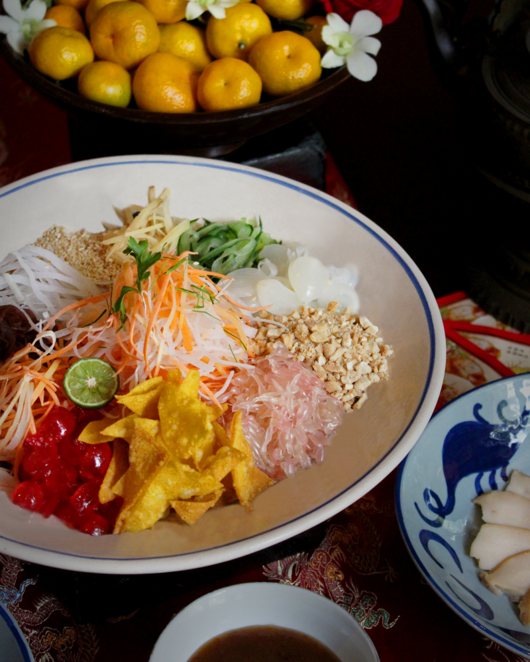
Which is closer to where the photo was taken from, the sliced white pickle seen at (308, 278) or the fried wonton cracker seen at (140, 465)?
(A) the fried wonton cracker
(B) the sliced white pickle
(A) the fried wonton cracker
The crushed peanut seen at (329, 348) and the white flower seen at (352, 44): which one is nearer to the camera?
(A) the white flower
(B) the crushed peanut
(B) the crushed peanut
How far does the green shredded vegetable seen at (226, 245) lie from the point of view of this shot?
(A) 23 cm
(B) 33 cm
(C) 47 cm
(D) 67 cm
(D) 67 cm
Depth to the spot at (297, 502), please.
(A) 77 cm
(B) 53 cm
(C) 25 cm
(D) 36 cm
(B) 53 cm
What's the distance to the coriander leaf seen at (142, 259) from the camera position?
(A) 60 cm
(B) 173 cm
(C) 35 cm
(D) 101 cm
(A) 60 cm
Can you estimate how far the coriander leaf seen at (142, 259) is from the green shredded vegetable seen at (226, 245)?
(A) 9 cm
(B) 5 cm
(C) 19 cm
(A) 9 cm
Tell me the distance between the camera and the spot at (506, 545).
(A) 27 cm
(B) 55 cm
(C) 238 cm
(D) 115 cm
(B) 55 cm
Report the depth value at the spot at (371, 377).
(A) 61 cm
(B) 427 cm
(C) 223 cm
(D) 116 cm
(A) 61 cm
